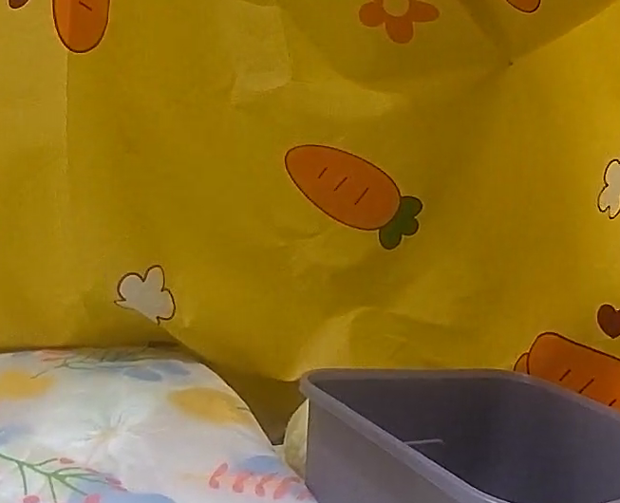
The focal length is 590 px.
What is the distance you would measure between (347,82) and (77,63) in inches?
11.83

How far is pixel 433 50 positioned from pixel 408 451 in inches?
19.91

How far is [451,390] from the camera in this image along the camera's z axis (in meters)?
0.469

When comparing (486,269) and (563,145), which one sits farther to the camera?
(486,269)

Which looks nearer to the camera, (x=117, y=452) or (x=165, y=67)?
(x=117, y=452)

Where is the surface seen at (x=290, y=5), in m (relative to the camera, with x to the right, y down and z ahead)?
(-0.020, -0.284, 0.628)

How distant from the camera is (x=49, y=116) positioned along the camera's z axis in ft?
1.587

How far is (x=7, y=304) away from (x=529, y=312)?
0.555 meters

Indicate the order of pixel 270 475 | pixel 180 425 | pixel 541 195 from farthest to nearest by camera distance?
pixel 541 195 > pixel 180 425 > pixel 270 475

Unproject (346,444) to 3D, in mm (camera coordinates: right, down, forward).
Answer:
(22, 114, 334)

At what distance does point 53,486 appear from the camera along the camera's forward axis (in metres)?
0.357

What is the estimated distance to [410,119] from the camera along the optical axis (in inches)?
26.20

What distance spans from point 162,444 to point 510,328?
1.361 feet

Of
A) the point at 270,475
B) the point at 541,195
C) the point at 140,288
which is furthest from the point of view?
the point at 541,195

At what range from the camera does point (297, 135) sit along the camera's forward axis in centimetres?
65.4

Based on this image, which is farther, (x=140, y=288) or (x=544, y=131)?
(x=544, y=131)

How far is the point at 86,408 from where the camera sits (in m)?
0.462

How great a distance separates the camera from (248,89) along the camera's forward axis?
0.642 metres

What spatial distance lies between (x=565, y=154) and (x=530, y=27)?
0.504 ft

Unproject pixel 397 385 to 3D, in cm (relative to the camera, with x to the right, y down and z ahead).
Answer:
(6.9, 10.3, 44.6)

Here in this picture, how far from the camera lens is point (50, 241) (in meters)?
0.521

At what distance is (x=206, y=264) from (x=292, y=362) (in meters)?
0.154

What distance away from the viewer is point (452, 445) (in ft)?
1.552
